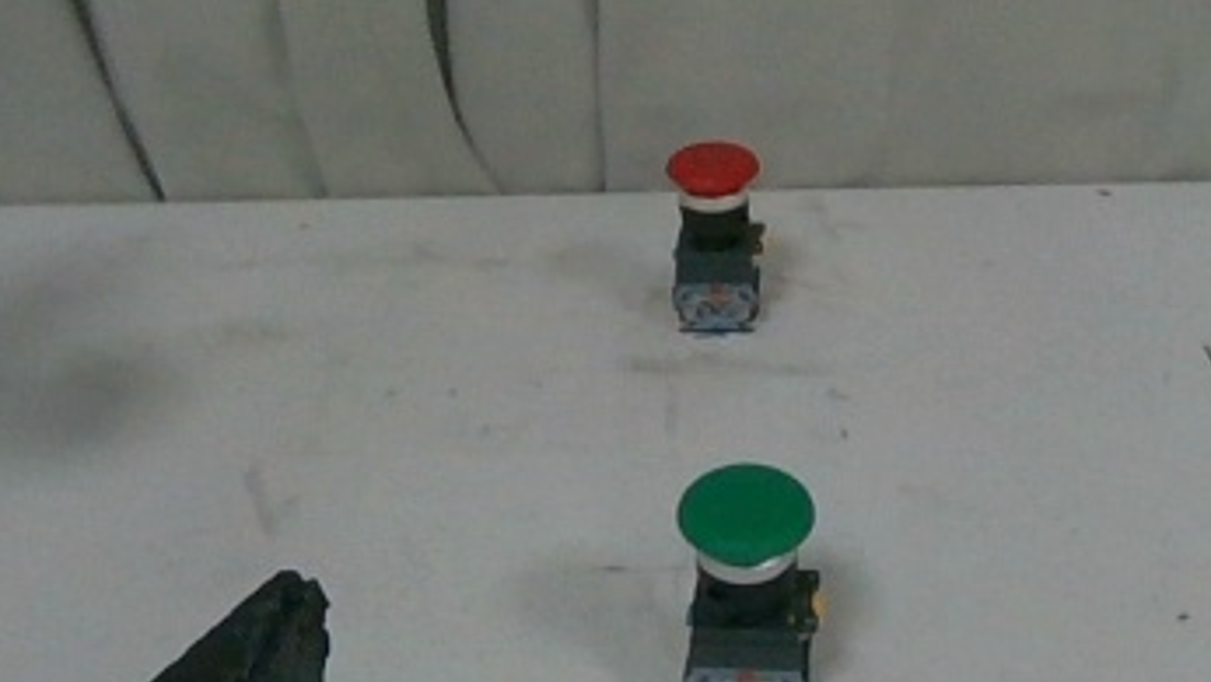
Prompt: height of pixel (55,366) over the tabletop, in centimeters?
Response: 0.0 centimeters

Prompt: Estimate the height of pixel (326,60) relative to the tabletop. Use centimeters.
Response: 8.5 centimeters

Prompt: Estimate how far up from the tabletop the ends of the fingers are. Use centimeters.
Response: 26.4 centimeters

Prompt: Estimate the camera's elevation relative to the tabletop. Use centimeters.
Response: 33.5 centimeters

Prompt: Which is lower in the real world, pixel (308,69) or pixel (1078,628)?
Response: Pixel (1078,628)

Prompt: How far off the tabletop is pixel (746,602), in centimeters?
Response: 5.4 centimeters

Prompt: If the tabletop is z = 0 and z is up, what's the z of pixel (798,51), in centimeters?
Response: 8.1 centimeters

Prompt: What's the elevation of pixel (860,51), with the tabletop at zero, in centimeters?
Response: 8.0 centimeters

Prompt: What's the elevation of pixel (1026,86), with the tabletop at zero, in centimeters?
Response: 6.0 centimeters

